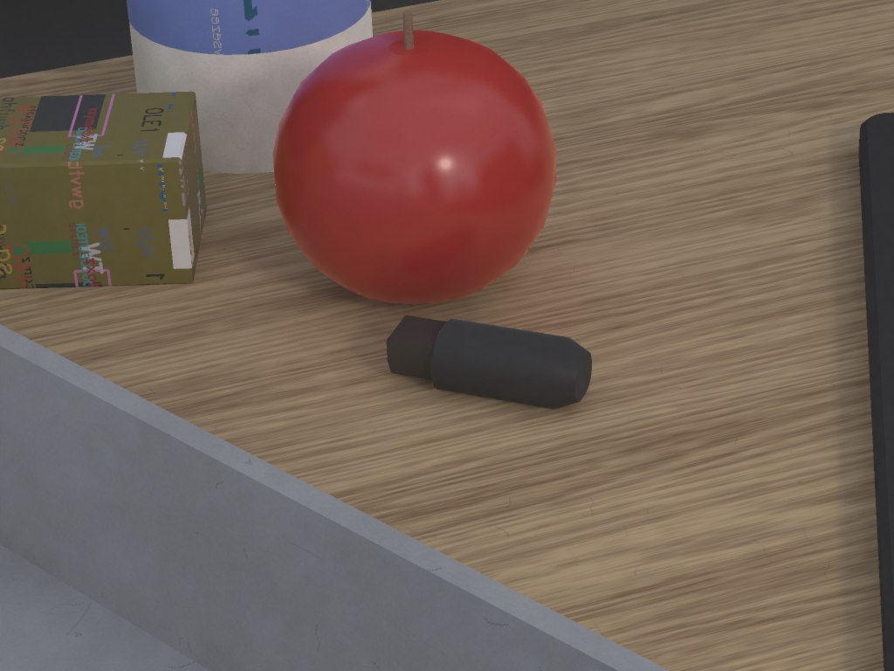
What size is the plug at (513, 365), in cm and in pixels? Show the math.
Actual size ~ 5.4 cm
Opposite edges: (387, 344), (590, 378)
Size in pixels = sqrt((590 - 387)**2 + (378 - 344)**2) = 206 px
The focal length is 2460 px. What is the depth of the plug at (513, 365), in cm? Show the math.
Depth = focal length * actual size / size in pixels = 2460 * 5.4 / 206 = 64.5 cm
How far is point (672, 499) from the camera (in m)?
0.599
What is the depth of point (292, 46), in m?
0.740
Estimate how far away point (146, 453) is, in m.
0.525
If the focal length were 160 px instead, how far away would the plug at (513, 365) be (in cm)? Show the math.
Depth = focal length * actual size / size in pixels = 160 * 5.4 / 206 = 4.2 cm
